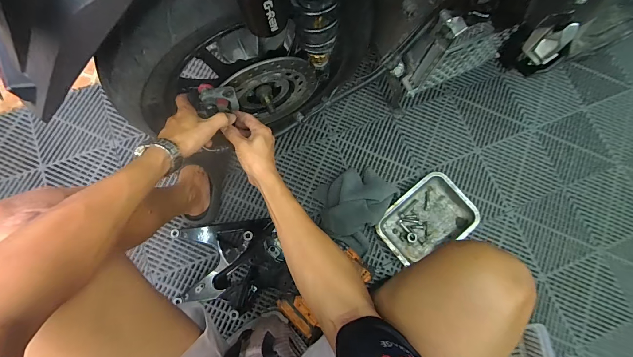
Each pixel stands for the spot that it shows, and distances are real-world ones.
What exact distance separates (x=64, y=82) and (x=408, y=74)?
0.560 meters

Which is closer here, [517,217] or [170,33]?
[170,33]

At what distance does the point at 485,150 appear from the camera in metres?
0.872

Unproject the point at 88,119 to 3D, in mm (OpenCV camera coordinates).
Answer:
(-652, -168, 821)

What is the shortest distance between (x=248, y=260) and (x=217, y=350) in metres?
0.327

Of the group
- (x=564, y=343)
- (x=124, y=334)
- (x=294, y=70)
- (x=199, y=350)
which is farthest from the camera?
(x=564, y=343)

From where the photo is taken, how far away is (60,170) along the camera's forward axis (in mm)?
798

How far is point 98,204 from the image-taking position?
0.294 meters

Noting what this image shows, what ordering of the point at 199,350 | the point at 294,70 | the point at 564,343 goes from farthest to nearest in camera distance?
1. the point at 564,343
2. the point at 294,70
3. the point at 199,350

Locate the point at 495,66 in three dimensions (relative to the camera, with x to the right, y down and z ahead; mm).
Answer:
(580, -361, 928)

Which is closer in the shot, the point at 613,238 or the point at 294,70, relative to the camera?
the point at 294,70

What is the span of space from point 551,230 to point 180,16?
1.003 meters

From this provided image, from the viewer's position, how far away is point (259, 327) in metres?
0.635

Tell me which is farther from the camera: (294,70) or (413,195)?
(413,195)

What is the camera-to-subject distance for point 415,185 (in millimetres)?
814

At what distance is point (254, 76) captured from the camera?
483 millimetres

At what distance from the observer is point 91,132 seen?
818 millimetres

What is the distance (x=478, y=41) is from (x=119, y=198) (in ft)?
1.922

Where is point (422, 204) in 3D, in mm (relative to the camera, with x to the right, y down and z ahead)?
(305, 73, 826)

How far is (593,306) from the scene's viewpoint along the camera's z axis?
0.749 metres

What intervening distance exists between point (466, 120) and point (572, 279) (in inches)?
20.55

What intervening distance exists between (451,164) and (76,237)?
2.840ft

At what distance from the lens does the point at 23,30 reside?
0.966ft
